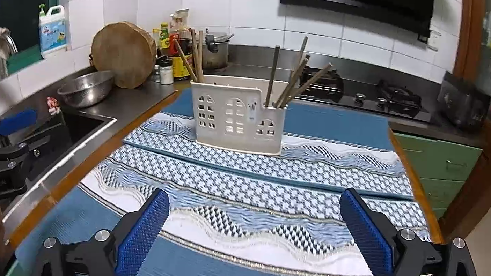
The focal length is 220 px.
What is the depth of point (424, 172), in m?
0.752
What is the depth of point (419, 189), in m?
0.358
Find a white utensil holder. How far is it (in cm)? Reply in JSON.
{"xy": [233, 119], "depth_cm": 42.3}
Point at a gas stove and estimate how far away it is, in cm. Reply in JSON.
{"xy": [384, 98], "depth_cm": 81.4}
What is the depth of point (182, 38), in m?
0.878
